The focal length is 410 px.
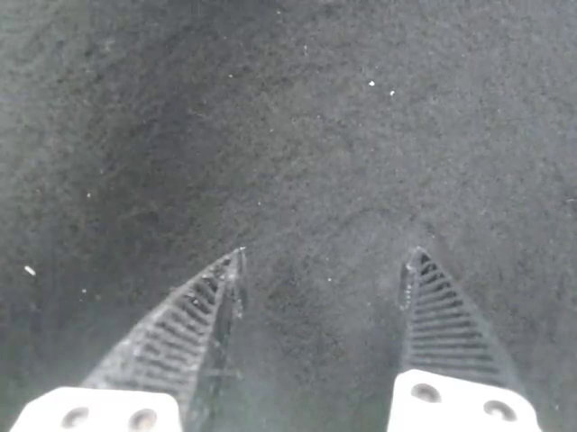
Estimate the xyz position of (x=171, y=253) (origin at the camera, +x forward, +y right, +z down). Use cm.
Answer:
(14.2, -3.9, 1.5)

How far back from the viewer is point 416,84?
15.8 centimetres

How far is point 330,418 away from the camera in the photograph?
140 millimetres

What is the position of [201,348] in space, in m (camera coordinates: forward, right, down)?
(0.091, -0.018, 0.031)

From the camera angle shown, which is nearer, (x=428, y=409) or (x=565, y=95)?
(x=428, y=409)

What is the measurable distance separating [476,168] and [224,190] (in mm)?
95

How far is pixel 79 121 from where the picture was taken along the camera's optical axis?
0.144 m

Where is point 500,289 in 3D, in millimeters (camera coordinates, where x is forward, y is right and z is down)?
(150, 79, 29)

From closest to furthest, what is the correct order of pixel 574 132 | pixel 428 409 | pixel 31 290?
pixel 428 409 → pixel 31 290 → pixel 574 132

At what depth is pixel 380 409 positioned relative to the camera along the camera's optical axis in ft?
0.464

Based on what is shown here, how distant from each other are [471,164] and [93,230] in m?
0.139

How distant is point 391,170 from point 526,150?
2.13 inches

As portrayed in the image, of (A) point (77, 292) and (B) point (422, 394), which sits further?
(A) point (77, 292)

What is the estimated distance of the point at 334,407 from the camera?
140 mm

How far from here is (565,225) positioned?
6.14 inches

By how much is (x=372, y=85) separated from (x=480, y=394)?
0.115m

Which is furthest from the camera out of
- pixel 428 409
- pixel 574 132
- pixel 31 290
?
pixel 574 132

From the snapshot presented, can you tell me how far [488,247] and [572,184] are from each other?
4.4 cm

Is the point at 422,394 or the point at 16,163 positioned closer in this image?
the point at 422,394

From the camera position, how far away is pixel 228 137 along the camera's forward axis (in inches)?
5.84

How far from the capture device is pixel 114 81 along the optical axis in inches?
5.78

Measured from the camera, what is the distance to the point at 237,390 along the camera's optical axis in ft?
0.453

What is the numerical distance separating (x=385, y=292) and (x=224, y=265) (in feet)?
0.204
